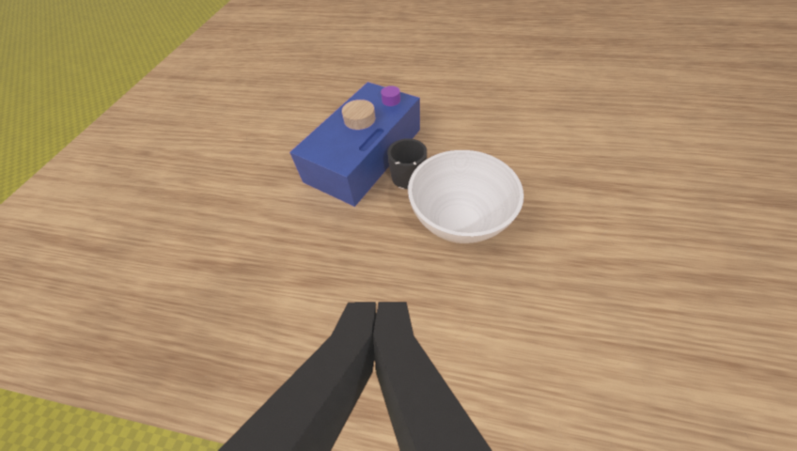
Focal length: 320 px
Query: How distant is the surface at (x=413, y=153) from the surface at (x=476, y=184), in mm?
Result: 108 mm
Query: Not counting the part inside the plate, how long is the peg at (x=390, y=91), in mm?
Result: 15 mm
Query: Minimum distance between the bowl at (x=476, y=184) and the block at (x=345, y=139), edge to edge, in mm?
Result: 75 mm
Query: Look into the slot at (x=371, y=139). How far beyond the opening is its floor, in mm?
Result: 6 mm
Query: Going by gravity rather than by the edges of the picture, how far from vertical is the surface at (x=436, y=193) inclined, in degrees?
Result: 35 degrees
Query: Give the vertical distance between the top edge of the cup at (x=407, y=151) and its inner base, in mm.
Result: 43 mm
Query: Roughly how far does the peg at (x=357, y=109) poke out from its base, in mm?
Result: 17 mm
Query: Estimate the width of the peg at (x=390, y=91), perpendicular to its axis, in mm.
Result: 28 mm
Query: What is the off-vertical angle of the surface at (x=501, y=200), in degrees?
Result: 29 degrees
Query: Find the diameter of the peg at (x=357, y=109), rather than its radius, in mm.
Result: 46 mm
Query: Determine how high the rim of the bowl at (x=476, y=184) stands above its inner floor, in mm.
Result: 64 mm
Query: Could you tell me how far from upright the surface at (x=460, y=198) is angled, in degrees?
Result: 40 degrees
